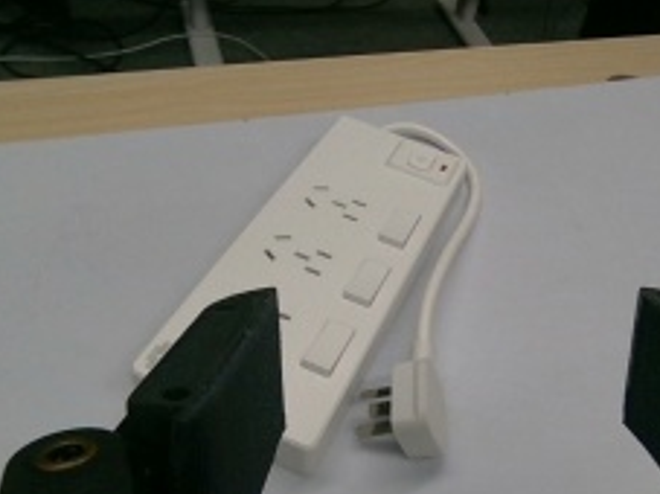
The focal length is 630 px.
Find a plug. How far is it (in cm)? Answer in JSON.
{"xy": [405, 405], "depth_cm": 26.1}
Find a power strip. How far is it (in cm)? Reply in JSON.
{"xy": [332, 242], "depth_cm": 32.3}
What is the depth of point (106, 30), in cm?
162.5
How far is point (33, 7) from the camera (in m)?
1.624
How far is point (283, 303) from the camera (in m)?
0.294
